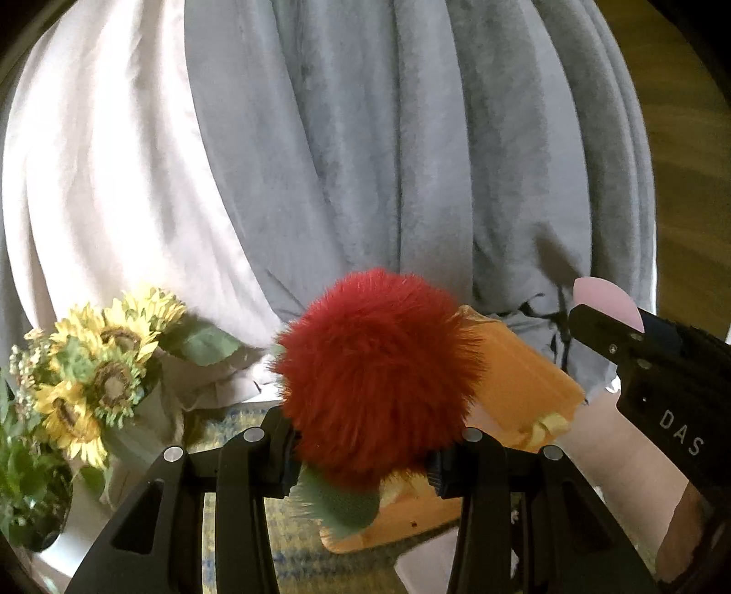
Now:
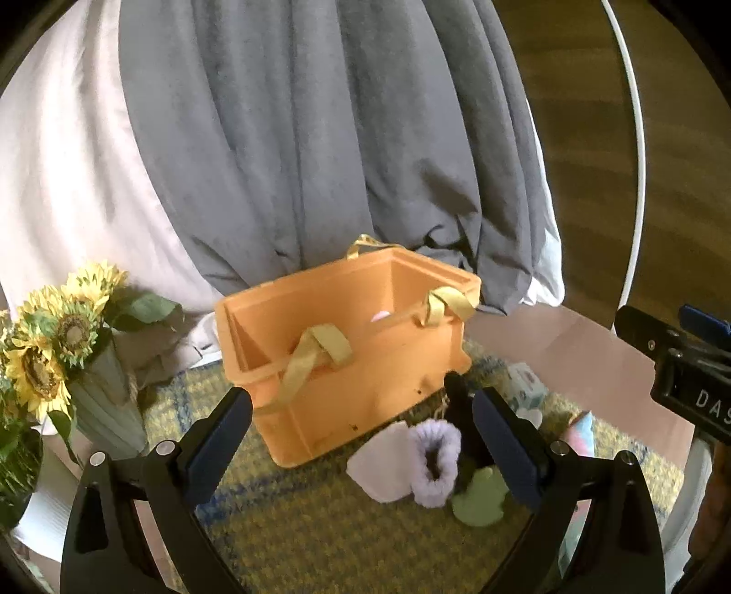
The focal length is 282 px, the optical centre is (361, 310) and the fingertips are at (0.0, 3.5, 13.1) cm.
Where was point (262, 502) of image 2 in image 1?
[299, 576]
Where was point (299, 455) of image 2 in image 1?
[350, 544]
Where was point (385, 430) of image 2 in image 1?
[447, 534]
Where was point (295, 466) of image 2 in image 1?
[342, 552]
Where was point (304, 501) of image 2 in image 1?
[342, 585]
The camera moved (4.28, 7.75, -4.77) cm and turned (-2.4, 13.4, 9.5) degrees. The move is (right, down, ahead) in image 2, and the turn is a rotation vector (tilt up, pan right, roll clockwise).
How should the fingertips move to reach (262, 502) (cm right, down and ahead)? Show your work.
Match in image 1: (299, 576)
Lens distortion: too large to triangulate
Depth by eye ≈ 23.0 cm
Right of the camera ≈ -10.4 cm
Down from the camera ≈ 20.1 cm
From the fingertips = (right, down, depth) - fingertips = (-10.4, 20.1, 23.0) - (0.0, 3.5, 13.1) = (-10.4, 16.6, 9.9) cm
Between the fingers? no
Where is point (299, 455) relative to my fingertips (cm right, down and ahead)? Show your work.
Match in image 1: (350, 544)
Lens distortion: too large to triangulate
Depth by eye ≈ 26.8 cm
Right of the camera ≈ -6.6 cm
Down from the camera ≈ 15.5 cm
From the fingertips = (right, down, depth) - fingertips = (-6.6, 15.5, 26.8) - (0.0, 3.5, 13.1) = (-6.6, 12.0, 13.7) cm
Between the fingers? no
